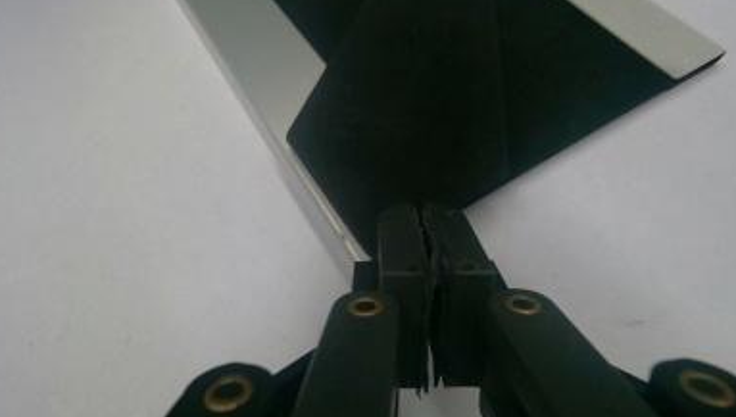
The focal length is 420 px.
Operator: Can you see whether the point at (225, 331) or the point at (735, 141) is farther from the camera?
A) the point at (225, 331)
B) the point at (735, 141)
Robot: B
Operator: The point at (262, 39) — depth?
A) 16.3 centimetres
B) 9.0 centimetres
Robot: A
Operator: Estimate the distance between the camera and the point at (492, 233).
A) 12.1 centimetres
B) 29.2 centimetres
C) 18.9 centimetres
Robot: A
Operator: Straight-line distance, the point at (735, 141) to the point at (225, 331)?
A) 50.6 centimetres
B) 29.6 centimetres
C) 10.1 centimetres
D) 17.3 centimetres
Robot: D
